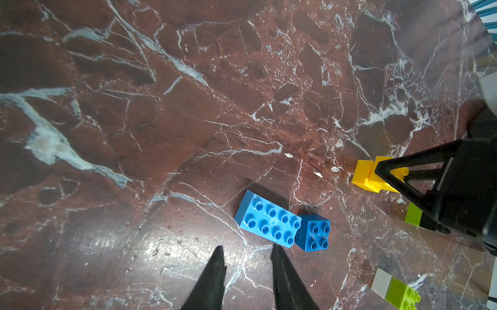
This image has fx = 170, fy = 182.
> Which way would you flick the lime-green brick near (402,296), left or right from the camera's view, to shrink its gap to the long blue brick near (261,217)?
left
> If I stand where the camera is, which way do I move my hand to go from the lime-green brick near (402,296) to the long blue brick near (261,217), right or left?
left
> If a loop walks image rows from top to bottom, which of the lime-green brick near (402,296) or the long blue brick near (261,217) does it hit first?
the long blue brick
